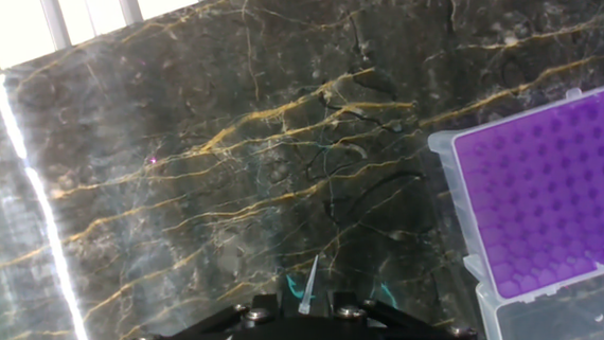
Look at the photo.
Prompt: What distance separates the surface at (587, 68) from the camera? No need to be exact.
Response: Approx. 26 cm

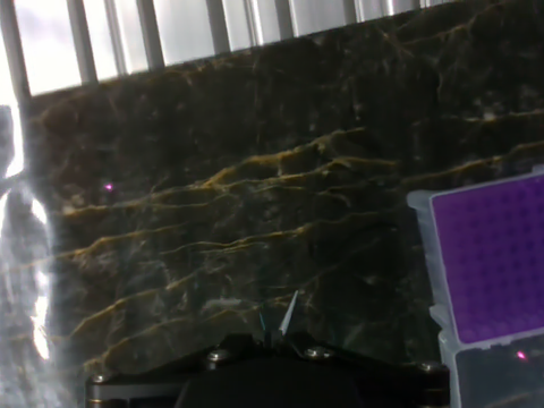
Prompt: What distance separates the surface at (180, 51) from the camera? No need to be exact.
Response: Approx. 30 cm

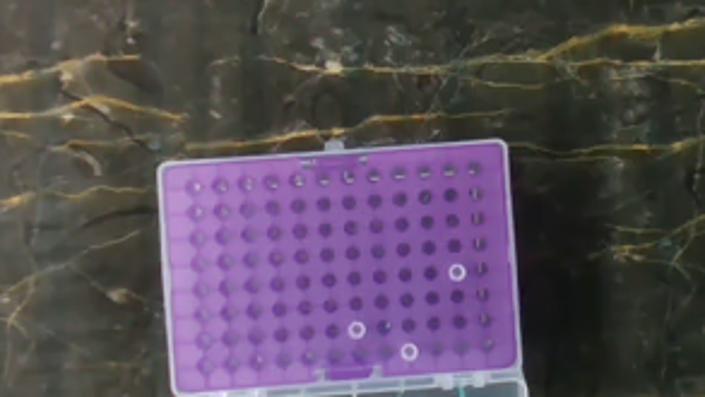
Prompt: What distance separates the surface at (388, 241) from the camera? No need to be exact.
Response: Approx. 38 cm

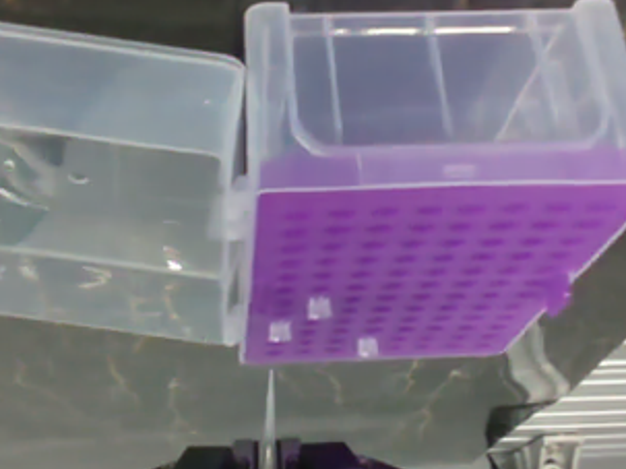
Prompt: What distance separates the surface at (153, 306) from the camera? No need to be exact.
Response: Approx. 29 cm

